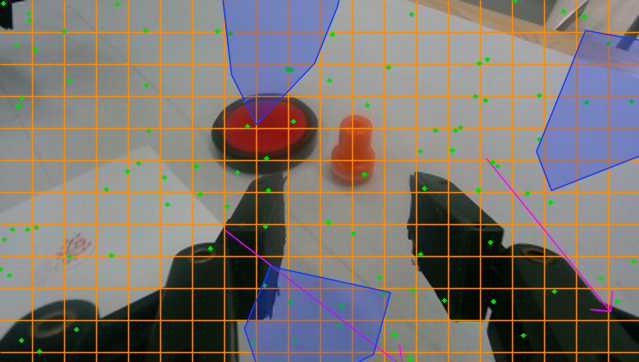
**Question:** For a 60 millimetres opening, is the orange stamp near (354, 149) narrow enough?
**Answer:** yes

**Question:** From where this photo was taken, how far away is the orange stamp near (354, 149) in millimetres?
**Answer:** 180

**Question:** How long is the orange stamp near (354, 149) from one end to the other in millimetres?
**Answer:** 40

